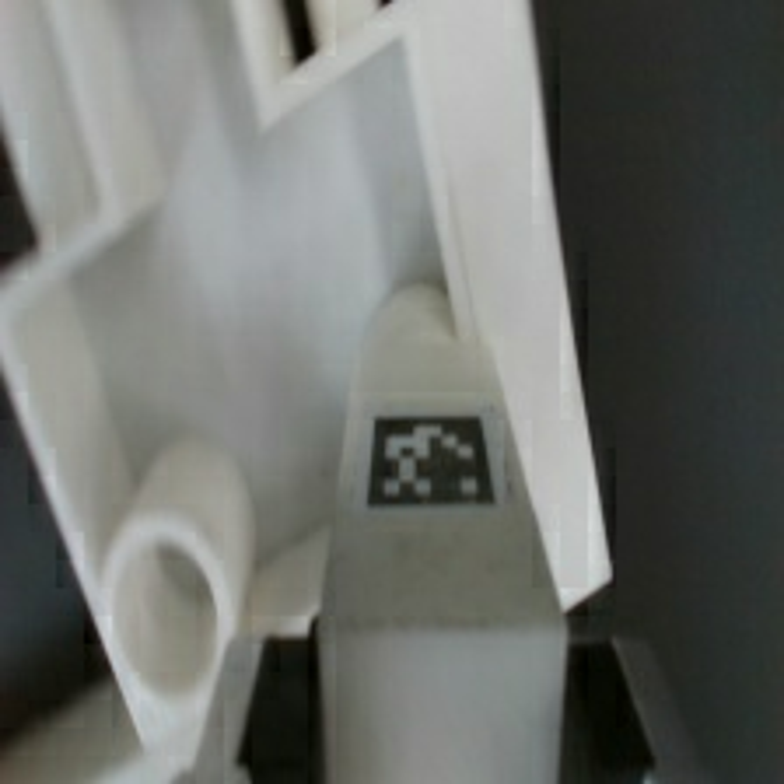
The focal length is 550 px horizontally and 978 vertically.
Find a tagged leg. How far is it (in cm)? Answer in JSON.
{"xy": [435, 421], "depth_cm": 9.2}
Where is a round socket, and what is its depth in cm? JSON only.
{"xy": [166, 579], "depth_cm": 16.2}
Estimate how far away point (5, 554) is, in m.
0.165
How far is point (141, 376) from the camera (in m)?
0.155
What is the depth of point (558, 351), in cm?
12.8
